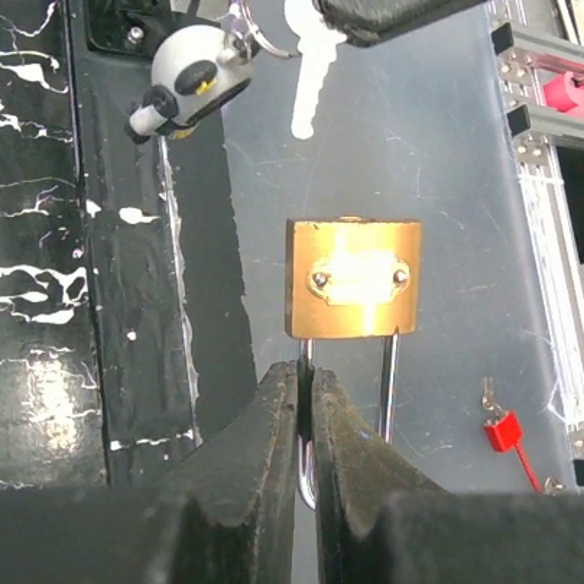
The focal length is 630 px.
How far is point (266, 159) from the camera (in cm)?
54.3
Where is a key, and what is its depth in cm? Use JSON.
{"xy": [321, 39], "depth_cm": 12.8}
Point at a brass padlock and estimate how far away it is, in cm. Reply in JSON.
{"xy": [351, 256], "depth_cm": 13.1}
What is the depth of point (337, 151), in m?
0.591
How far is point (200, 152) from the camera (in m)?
0.509
